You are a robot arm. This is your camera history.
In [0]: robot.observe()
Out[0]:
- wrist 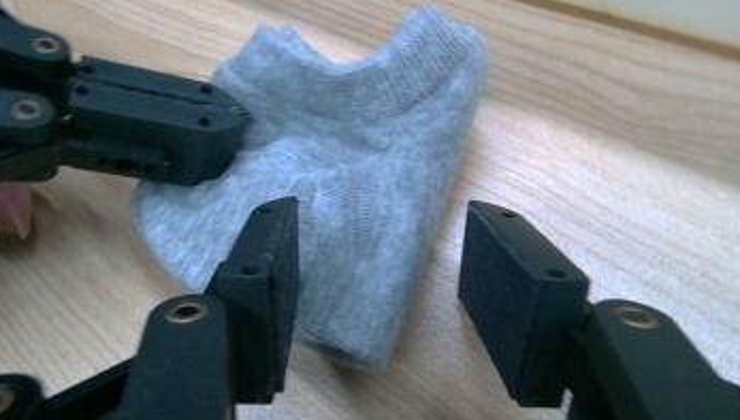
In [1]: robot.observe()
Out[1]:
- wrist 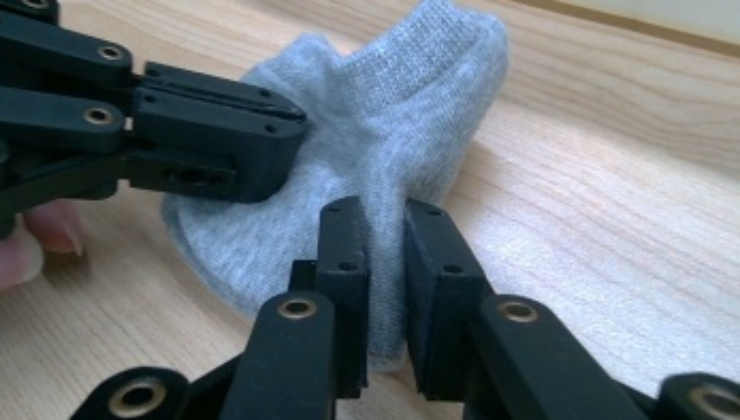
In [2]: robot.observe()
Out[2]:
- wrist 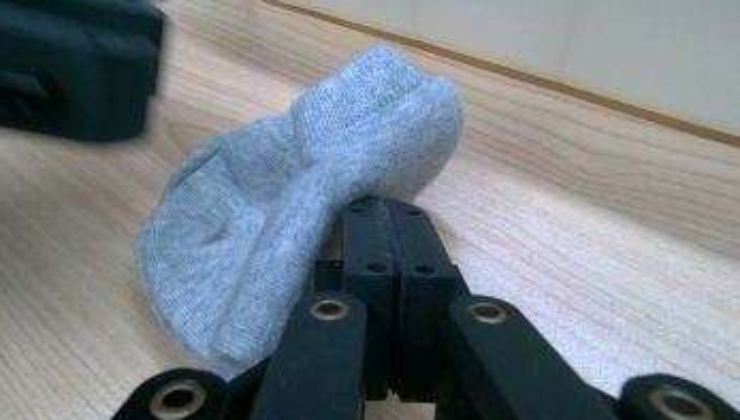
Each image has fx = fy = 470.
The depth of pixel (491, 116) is 163 millimetres.
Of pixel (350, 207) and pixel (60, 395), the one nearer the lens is pixel (350, 207).
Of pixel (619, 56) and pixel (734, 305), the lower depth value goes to pixel (734, 305).
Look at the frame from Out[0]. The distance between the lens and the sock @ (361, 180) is 96 millimetres.
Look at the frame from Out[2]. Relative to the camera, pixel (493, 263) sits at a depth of 130 millimetres.
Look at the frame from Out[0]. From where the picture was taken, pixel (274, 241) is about 75 millimetres away.
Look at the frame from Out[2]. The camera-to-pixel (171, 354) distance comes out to 123 millimetres.
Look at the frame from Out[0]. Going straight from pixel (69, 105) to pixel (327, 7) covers 106 millimetres.
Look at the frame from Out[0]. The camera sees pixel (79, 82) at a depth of 103 millimetres.
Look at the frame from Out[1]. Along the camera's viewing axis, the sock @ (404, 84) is 94 millimetres out.
